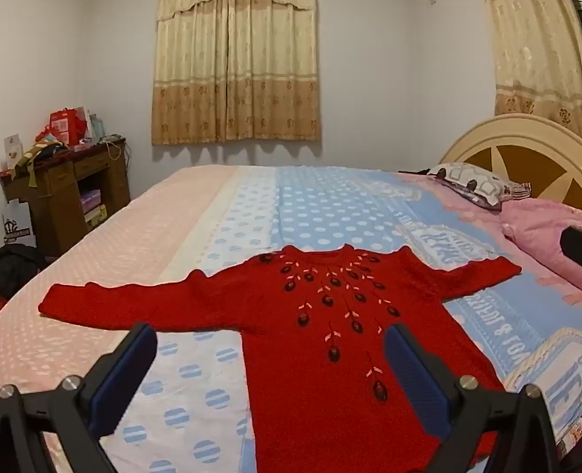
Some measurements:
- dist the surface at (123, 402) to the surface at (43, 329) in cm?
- 41.6 centimeters
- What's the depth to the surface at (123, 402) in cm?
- 6.5 centimeters
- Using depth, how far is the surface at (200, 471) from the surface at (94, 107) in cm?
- 278.9 centimeters
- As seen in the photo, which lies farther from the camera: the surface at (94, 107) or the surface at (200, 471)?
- the surface at (94, 107)
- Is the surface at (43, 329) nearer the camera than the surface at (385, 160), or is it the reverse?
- the surface at (43, 329)
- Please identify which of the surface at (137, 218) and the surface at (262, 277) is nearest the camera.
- the surface at (262, 277)
